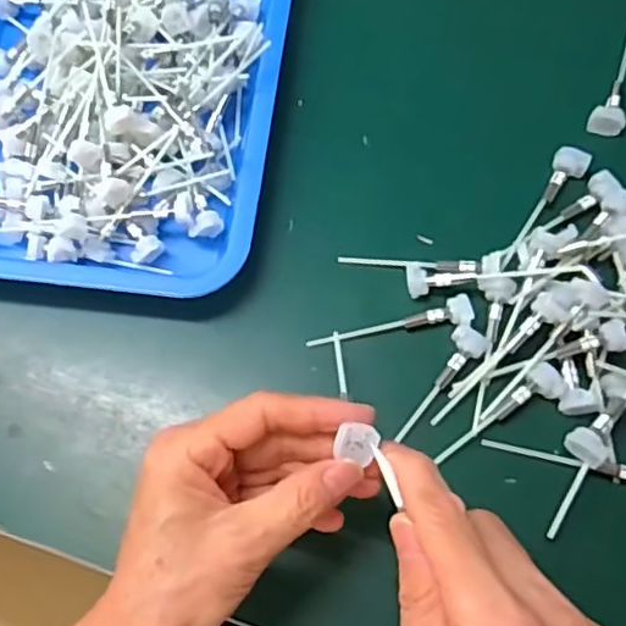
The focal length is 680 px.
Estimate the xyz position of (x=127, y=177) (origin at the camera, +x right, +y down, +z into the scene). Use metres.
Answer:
(-0.112, -0.081, 0.391)

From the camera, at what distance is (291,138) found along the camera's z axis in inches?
16.92

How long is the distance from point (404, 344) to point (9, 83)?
0.999 ft

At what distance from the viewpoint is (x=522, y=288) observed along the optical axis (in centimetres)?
37.8

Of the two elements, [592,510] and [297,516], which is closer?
[297,516]

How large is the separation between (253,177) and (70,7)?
17.0 centimetres

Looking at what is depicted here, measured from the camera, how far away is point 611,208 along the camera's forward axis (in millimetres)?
394

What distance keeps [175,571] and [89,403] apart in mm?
148

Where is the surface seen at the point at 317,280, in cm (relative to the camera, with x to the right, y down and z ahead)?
(0.0, -2.0, 39.8)

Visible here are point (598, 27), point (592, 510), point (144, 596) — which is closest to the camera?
point (144, 596)

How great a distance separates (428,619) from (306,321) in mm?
180

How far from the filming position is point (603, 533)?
345 millimetres

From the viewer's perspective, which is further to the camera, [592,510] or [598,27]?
[598,27]

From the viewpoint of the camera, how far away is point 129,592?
24.8 centimetres

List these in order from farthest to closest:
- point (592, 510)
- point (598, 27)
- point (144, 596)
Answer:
point (598, 27)
point (592, 510)
point (144, 596)

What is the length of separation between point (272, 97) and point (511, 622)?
308mm

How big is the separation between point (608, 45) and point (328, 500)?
0.36m

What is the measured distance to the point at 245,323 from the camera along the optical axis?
38.8 cm

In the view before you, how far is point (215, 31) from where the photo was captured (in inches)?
17.04

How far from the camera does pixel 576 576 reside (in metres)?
0.34

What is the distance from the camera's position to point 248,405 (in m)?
0.27

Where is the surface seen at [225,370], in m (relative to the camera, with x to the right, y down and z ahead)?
(-0.052, 0.032, 0.378)

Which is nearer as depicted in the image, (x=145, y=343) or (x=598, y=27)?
(x=145, y=343)
